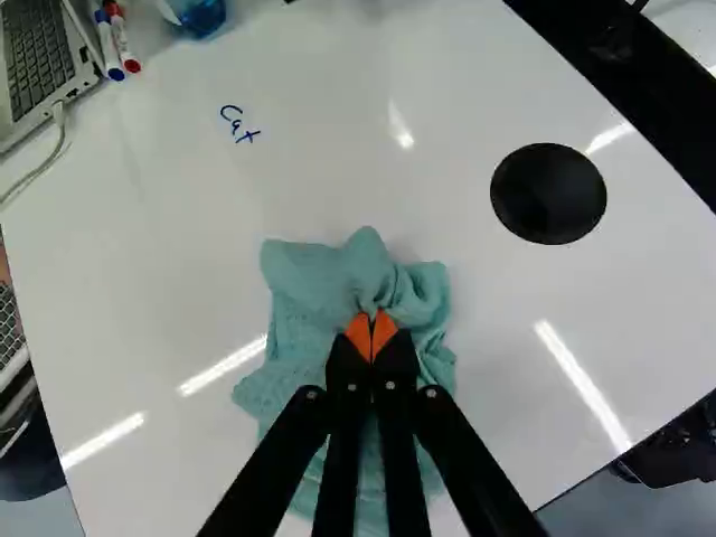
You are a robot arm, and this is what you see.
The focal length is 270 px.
**Question:** Tell me the distance between the camera and point column 442, row 275. No need to be exact. Don't use digits.
**Answer:** one hundred ninety-four millimetres

**Question:** As seen in the photo, which lies farther from the camera: point column 404, row 416 or point column 205, row 499?
**Answer:** point column 205, row 499

**Question:** Tell me how far into the scene point column 515, row 177 sits, measured from the camera. No need to be exact. Don't use digits.
**Answer:** two hundred twenty-two millimetres

**Question:** I'd like the distance from the camera to point column 584, row 165. No need to be exact. Don't use digits.
**Answer:** two hundred sixteen millimetres

**Question:** What's the camera's distance to point column 568, row 148? No need to be exact. Don't use digits.
**Answer:** two hundred twenty millimetres

**Question:** Say the depth of point column 198, row 169. No need to be exact. Don't use digits.
**Answer:** two hundred sixty-seven millimetres

**Question:** how far is it point column 584, row 165 to point column 198, row 169
No need to be exact. Don't use digits.
**Answer:** three hundred fifty-three millimetres

